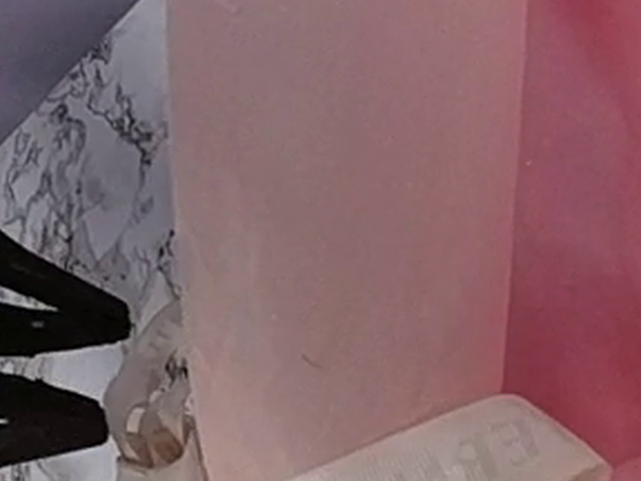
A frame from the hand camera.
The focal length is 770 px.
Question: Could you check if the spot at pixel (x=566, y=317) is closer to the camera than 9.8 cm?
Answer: No

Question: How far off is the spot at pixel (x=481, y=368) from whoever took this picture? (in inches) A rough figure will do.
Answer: 6 in

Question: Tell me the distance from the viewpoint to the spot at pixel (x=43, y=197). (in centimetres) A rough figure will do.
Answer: 48 cm

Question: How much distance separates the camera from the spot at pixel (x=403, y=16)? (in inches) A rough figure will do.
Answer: 5 in

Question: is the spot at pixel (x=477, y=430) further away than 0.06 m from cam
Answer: Yes

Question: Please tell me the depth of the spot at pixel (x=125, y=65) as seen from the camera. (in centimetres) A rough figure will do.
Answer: 50 cm

